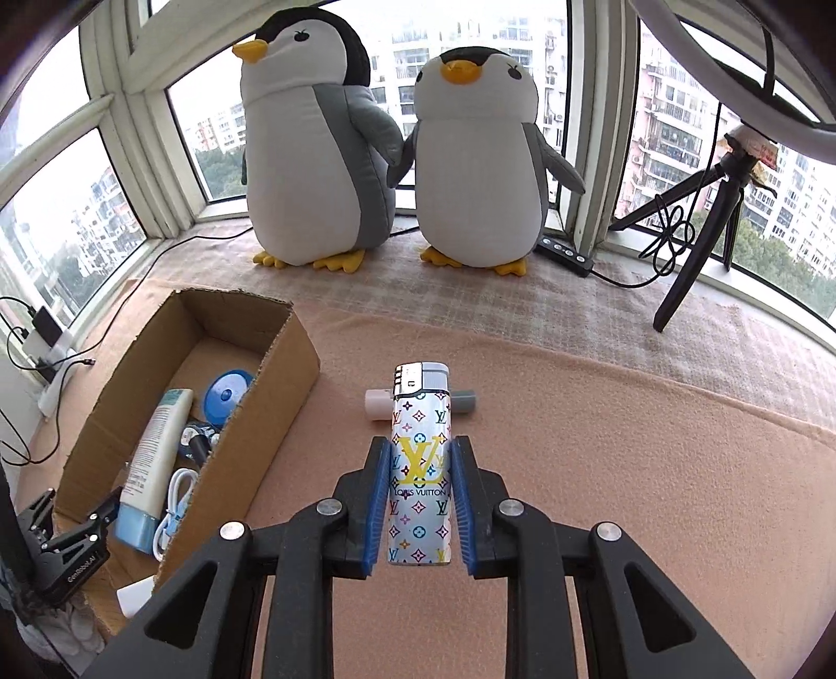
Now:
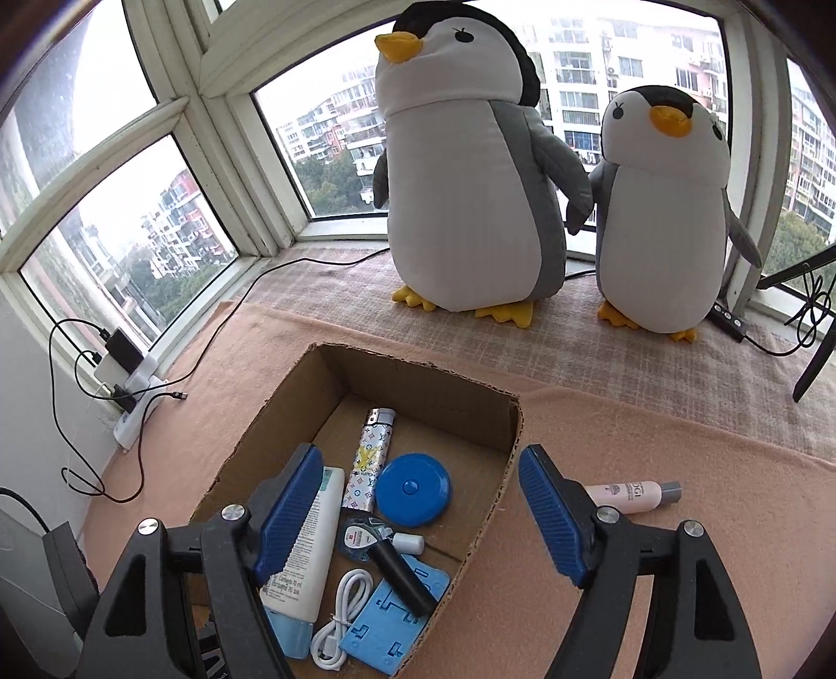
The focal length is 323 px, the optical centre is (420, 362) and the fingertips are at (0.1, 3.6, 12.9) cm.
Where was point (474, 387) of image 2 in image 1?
[265, 304]
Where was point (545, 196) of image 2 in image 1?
[364, 157]
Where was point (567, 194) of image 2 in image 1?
[381, 153]
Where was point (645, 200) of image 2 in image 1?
[443, 144]
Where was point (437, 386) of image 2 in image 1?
[247, 311]
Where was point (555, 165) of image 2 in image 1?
[367, 129]
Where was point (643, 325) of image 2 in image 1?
[463, 262]
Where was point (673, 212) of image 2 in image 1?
[469, 150]
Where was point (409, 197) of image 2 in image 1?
[258, 169]
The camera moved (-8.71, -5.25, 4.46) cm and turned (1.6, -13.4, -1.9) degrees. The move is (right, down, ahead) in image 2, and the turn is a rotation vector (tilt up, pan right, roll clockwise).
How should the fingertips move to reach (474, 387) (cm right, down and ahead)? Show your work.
In image 1: (265, 304)
Lens distortion: too large to triangulate
Depth by eye ~ 18.2 cm
Right of the camera = (x - centre x) * depth / focal length = (474 - 420) * 18.2 / 323 = 3.0 cm
Down from the camera = (y - centre y) * depth / focal length = (387 - 362) * 18.2 / 323 = 1.4 cm
From the fingertips = (right, down, depth) - fingertips = (3.0, 1.4, 18.2) - (0.1, 3.6, 12.9) = (2.9, -2.2, 5.3) cm
Would closing now pinch that exact spot? no
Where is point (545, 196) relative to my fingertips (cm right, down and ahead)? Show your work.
In image 1: (364, 157)
Lens distortion: too large to triangulate
Depth by eye ~ 22.3 cm
Right of the camera ~ 10.2 cm
Down from the camera ~ -13.5 cm
From the fingertips = (right, down, depth) - fingertips = (10.2, -13.5, 22.3) - (0.1, 3.6, 12.9) = (10.1, -17.1, 9.4) cm
Would closing now pinch that exact spot? no
